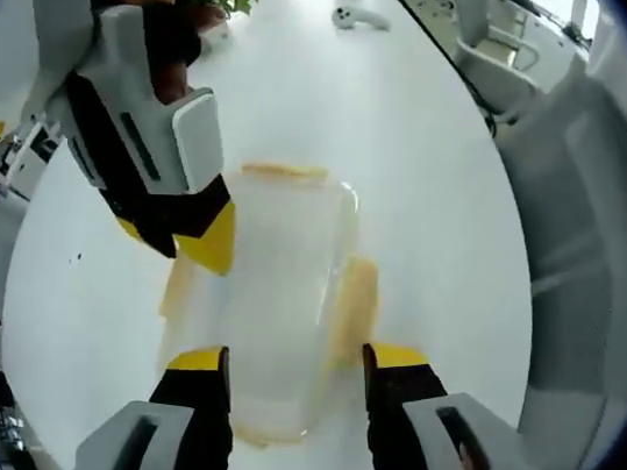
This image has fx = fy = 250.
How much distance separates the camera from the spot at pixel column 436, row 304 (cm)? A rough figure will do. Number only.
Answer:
19
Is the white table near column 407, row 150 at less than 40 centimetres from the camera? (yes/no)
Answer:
Yes.
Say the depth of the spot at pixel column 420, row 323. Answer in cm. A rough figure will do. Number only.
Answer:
18
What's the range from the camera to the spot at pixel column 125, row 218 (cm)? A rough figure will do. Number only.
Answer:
11
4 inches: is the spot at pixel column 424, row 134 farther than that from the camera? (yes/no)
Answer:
Yes.
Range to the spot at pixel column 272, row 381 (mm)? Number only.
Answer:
178
